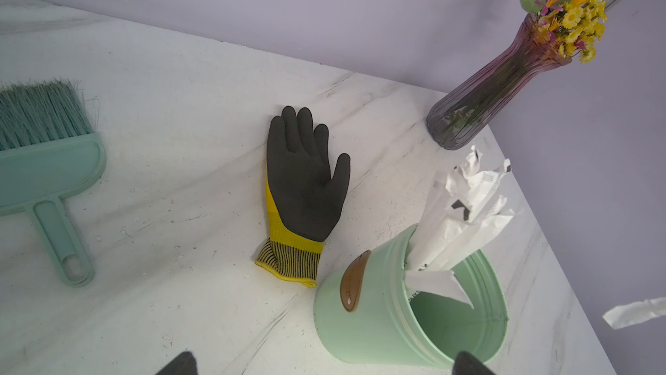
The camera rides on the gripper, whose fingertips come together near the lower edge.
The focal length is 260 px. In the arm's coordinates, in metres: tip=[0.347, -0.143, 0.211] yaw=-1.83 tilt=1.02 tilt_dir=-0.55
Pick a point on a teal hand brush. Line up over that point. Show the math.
Teal hand brush: at (34, 148)
Going straight down, the gripper lands at: (245, 368)
Gap right in the picture ~ -0.212 m
Gap up in the picture ~ 0.165 m
Picture right, in the arm's axes = (cos(yaw), sin(yaw)) = (cos(-1.83), sin(-1.83)) = (-0.256, -0.967)
Picture up, in the arm's axes = (-sin(yaw), cos(yaw)) = (0.967, -0.256)
Move = gap right * picture right + gap up * picture up = -0.212 * (-0.256, -0.967) + 0.165 * (0.967, -0.256) = (0.214, 0.163) m
Target = tip + move = (0.347, -0.143) + (0.214, 0.163) = (0.561, 0.020) m
Distance to move = sqrt(0.214**2 + 0.163**2) = 0.269 m
Lined up before moving (within 0.02 m)? 0.269 >= 0.02, so no
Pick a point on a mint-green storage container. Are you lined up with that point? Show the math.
Mint-green storage container: at (393, 331)
Going straight down, the gripper lands at: (245, 368)
Gap right in the picture ~ 0.081 m
Gap up in the picture ~ 0.021 m
Picture right, in the arm's axes = (cos(yaw), sin(yaw)) = (cos(-1.83), sin(-1.83)) = (-0.256, -0.967)
Picture up, in the arm's axes = (-sin(yaw), cos(yaw)) = (0.967, -0.256)
Move = gap right * picture right + gap up * picture up = 0.081 * (-0.256, -0.967) + 0.021 * (0.967, -0.256) = (0.000, -0.084) m
Target = tip + move = (0.347, -0.143) + (0.000, -0.084) = (0.347, -0.227) m
Distance to move = sqrt(0.000**2 + (-0.084)**2) = 0.084 m
Lined up (within 0.02 m)? 0.084 >= 0.02, so no
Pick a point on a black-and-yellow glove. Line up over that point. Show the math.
Black-and-yellow glove: at (304, 196)
Going straight down, the gripper lands at: (245, 368)
Gap right in the picture ~ 0.044 m
Gap up in the picture ~ 0.182 m
Picture right, in the arm's axes = (cos(yaw), sin(yaw)) = (cos(-1.83), sin(-1.83)) = (-0.256, -0.967)
Picture up, in the arm's axes = (-sin(yaw), cos(yaw)) = (0.967, -0.256)
Move = gap right * picture right + gap up * picture up = 0.044 * (-0.256, -0.967) + 0.182 * (0.967, -0.256) = (0.165, -0.089) m
Target = tip + move = (0.347, -0.143) + (0.165, -0.089) = (0.512, -0.232) m
Distance to move = sqrt(0.165**2 + (-0.089)**2) = 0.187 m
Lined up before moving (within 0.02 m)? 0.187 >= 0.02, so no
